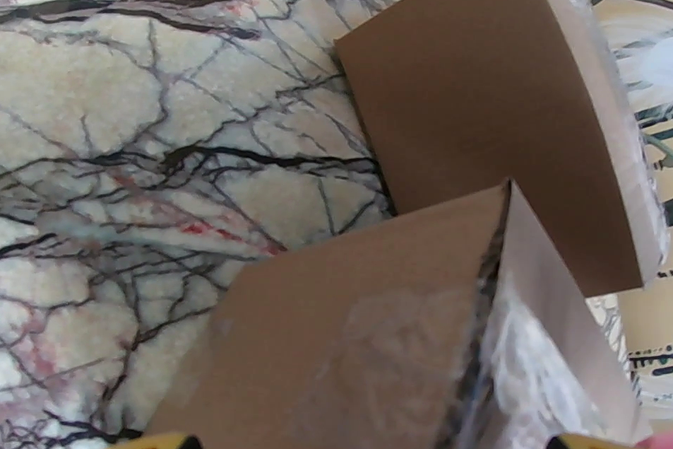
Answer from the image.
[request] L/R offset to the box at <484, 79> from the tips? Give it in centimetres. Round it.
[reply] right: 8 centimetres
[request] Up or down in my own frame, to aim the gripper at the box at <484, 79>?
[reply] up
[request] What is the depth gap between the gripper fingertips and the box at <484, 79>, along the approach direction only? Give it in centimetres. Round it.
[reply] 22 centimetres
